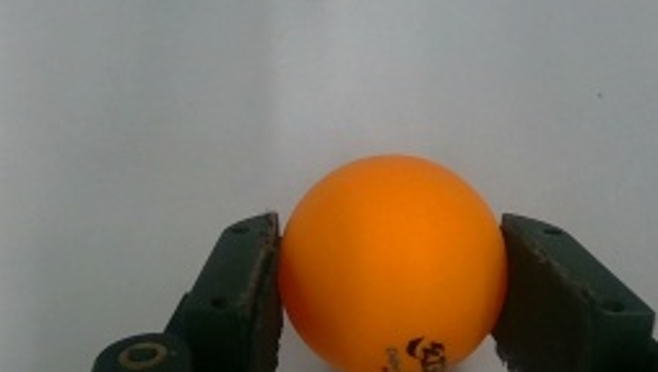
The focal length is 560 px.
Compute the depth of the point at (61, 264) in camera coordinates.
=> roughly 143 mm
Compute the depth of the small orange ball seen at (391, 266) in camera coordinates.
=> roughly 77 mm
Compute the depth of the point at (274, 118) in camera coordinates.
=> roughly 148 mm
Compute the depth of the point at (550, 61) in camera coordinates.
=> roughly 145 mm
Compute the depth of the point at (9, 258) in camera coordinates.
=> roughly 145 mm
Compute the depth of the point at (438, 144) in camera coordinates.
=> roughly 142 mm
What's the straight distance from the point at (9, 258) over to the small orange ball seen at (391, 266)?
=> roughly 114 mm
Guess how far the point at (490, 271) is from the lens.
=> roughly 82 mm
